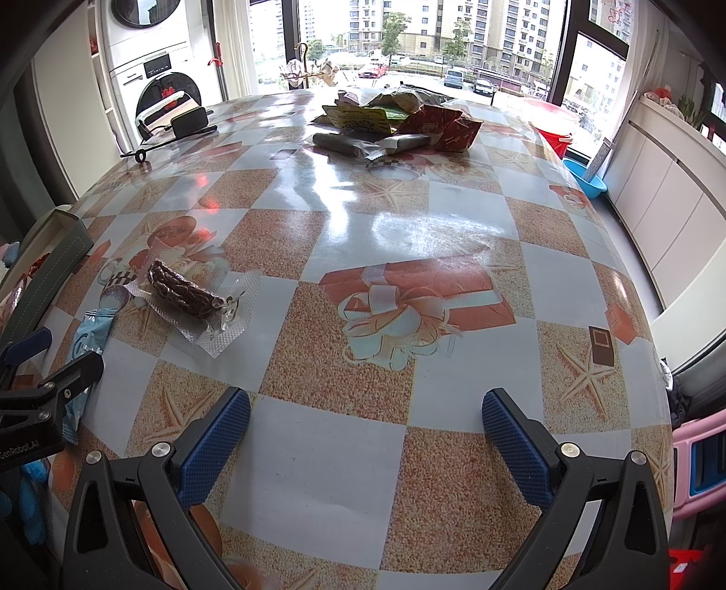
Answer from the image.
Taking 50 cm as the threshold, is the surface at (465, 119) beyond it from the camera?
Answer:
Nope.
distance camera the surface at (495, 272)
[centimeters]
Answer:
15.2 cm.
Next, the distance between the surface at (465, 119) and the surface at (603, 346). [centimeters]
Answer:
25.9 cm.
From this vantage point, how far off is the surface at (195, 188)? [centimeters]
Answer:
21.7 cm.
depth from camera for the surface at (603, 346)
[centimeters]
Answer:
12.2 cm.
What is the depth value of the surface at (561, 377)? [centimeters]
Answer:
11.4 cm.
